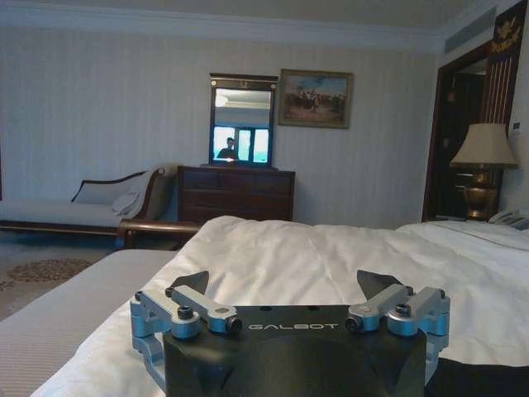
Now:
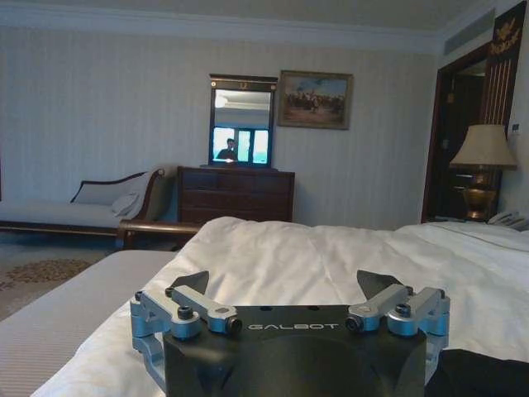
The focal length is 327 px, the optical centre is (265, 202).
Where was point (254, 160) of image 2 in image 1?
[255, 160]
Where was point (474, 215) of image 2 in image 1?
[474, 214]
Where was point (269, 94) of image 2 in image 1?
[269, 93]
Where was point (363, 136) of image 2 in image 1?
[363, 135]
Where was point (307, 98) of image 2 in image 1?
[307, 97]
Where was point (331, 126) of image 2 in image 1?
[331, 125]
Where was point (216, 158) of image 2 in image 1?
[216, 157]
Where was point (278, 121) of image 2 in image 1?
[279, 121]
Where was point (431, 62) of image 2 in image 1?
[431, 61]
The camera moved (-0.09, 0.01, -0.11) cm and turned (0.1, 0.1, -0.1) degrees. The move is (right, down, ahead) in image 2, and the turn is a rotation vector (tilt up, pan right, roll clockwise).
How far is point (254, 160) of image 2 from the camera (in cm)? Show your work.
Same point in image 1: (255, 160)
Lens distortion: small
Corrected for the turn = (255, 160) rotated by (-0.1, -0.1, 0.1) degrees = (255, 161)
Parallax in x = 255 - 254 = 1 px, too small to triangulate
Estimated depth ≈ 366.7 cm
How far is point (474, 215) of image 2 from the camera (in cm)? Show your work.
Same point in image 1: (474, 214)
Lens distortion: small
Corrected for the turn = (474, 214) rotated by (-0.1, -0.1, 0.1) degrees = (473, 215)
Parallax in x = 473 - 474 = -1 px, too small to triangulate
Estimated depth ≈ 248.0 cm
